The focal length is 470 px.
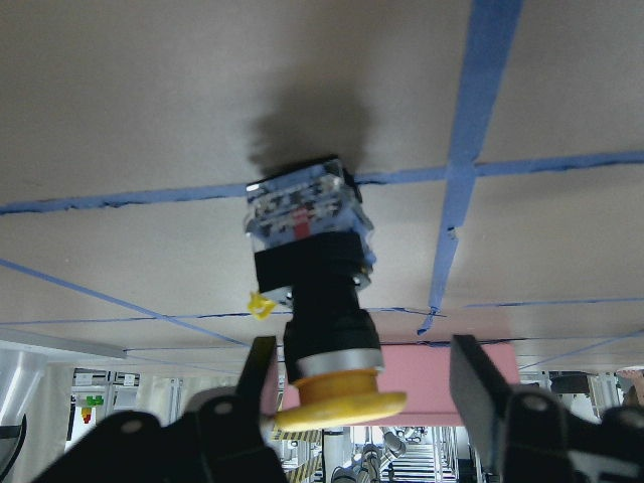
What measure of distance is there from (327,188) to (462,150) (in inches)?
1.76

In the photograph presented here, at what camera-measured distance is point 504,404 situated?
11.1 cm

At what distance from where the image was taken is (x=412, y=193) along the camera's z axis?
0.591ft

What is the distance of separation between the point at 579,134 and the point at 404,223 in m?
0.085

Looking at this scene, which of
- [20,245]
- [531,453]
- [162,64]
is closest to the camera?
[531,453]

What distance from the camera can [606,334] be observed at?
21.23 inches

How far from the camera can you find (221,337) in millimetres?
558

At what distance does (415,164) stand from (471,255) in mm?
111

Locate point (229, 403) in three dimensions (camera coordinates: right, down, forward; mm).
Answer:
(-23, 38, 108)

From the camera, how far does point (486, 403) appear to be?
0.377 ft

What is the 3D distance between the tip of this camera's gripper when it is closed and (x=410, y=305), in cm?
22.8

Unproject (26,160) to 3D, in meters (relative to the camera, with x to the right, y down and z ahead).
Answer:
(-0.101, -0.026, 0.155)

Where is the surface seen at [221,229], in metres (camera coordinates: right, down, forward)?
(-0.050, -0.005, 0.217)

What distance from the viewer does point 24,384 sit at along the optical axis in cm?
57.8

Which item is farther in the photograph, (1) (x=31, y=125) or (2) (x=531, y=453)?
(1) (x=31, y=125)

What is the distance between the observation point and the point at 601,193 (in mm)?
181

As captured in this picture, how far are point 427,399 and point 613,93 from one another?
531 millimetres

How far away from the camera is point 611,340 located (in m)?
0.586

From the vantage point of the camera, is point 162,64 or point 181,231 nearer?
point 162,64

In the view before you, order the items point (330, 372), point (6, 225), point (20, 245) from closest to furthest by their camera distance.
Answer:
point (330, 372) → point (6, 225) → point (20, 245)

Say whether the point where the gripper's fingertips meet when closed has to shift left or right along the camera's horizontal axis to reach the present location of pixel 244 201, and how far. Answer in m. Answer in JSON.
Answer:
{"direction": "left", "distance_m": 0.046}

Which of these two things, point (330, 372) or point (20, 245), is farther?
point (20, 245)

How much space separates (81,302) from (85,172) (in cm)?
23.7

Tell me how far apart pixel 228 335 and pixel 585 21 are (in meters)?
0.496

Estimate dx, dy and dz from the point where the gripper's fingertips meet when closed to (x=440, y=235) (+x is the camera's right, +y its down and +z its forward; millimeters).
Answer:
(41, -41, 66)

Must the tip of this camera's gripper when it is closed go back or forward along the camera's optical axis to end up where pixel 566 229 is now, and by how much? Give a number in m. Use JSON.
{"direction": "forward", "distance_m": 0.059}

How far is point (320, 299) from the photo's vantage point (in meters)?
0.140
